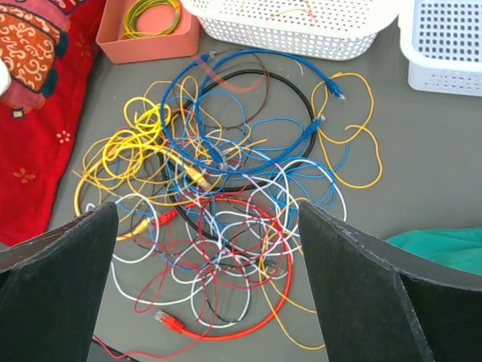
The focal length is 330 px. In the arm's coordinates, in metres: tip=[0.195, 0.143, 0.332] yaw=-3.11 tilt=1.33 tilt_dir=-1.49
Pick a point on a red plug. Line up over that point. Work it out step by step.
Red plug: pixel (170, 320)
Going straight down, the gripper lands at: (260, 284)
Gap right in the image ≈ -0.122 m
Gap up in the image ≈ -0.043 m
Image right, in the arm's axes = (cos(yaw), sin(yaw)) = (cos(-3.11), sin(-3.11)) = (-1.000, -0.032)
Image up, in the arm's axes = (-sin(yaw), cos(yaw)) = (0.032, -1.000)
Move = gap right × image right + gap up × image up = -0.122 × (-1.000, -0.032) + (-0.043) × (0.032, -1.000) = (0.121, 0.047) m
Goal = tip + move = (0.195, 0.143) + (0.121, 0.047) = (0.316, 0.190) m
Distance to move = √(0.121² + 0.047²) = 0.130 m
Lined up before moving (within 0.02 m)? 0.130 ≥ 0.02, so no
